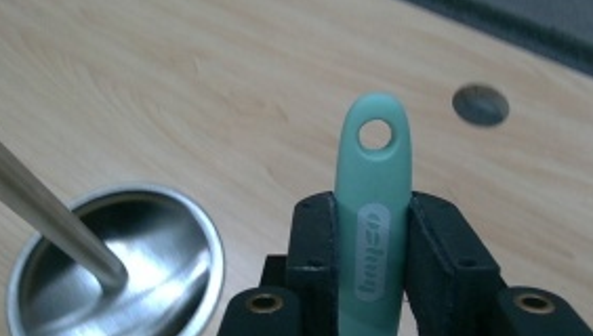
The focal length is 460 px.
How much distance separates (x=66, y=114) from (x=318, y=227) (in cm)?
38.3

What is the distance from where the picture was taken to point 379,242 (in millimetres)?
98

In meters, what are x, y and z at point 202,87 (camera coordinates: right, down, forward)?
(-0.082, -0.071, 0.420)

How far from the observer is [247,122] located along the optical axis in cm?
39.6

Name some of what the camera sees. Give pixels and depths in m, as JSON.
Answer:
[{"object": "spatula", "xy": [369, 265], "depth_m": 0.100}]

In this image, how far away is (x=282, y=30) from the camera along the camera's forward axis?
0.455 m

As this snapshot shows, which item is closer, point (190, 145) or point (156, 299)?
point (156, 299)

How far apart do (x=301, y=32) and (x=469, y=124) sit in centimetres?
18.4

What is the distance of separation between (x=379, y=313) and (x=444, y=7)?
1.457 metres

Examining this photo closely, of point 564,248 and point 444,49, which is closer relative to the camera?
point 564,248

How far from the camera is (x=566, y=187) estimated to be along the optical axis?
0.346m

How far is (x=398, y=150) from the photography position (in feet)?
0.309

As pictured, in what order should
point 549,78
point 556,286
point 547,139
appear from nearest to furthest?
point 556,286 → point 547,139 → point 549,78

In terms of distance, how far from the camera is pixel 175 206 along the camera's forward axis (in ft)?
1.151

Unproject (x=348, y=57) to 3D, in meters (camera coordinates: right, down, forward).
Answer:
(0.049, -0.102, 0.432)

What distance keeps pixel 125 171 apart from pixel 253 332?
339 millimetres

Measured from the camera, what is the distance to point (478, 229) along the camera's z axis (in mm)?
331

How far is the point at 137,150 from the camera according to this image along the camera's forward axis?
385 millimetres
